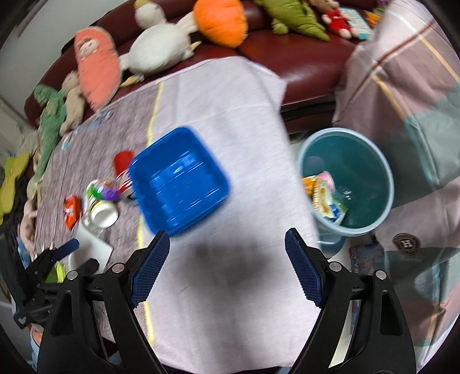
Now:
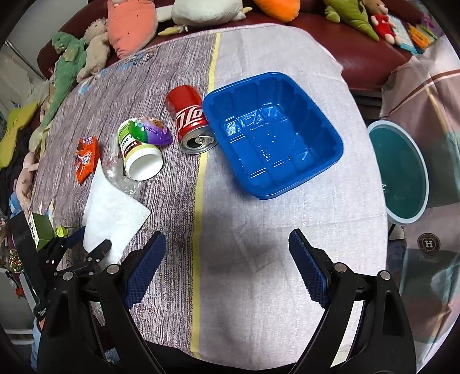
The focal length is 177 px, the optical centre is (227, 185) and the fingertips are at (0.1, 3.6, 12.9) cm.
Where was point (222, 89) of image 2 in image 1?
[141, 154]
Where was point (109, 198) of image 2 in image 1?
[85, 240]
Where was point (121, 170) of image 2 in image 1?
[93, 220]
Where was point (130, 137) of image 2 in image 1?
[92, 196]
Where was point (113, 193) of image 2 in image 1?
[87, 237]
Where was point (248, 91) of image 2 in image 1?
[162, 149]
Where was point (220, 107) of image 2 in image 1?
[144, 167]
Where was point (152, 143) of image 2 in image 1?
[108, 200]
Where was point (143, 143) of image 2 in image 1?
[101, 200]
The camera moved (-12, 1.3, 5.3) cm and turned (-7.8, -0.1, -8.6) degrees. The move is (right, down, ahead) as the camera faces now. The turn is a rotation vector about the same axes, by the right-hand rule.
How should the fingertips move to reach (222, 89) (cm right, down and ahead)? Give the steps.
Same point in image 1: (141, 154)
Lens distortion: too large to triangulate
Depth ≈ 19.4 cm
Right of the camera ≈ -0.6 cm
Down from the camera ≈ -11.6 cm
Offset = (right, down, depth) − fingertips = (-0.6, -11.6, 19.4) − (0.1, 3.6, 12.9) = (-0.7, -15.2, 6.5) cm
Would the fingertips close on that exact spot? no
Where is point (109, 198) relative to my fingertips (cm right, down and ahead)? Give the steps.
Same point in image 1: (85, 240)
Lens distortion: too large to triangulate
Depth ≈ 19.9 cm
Right of the camera ≈ -15.8 cm
Down from the camera ≈ 1.8 cm
Offset = (right, down, depth) − fingertips = (-15.8, 1.8, 19.9) − (0.1, 3.6, 12.9) = (-15.9, -1.8, 7.0) cm
Would the fingertips close on that exact spot? no
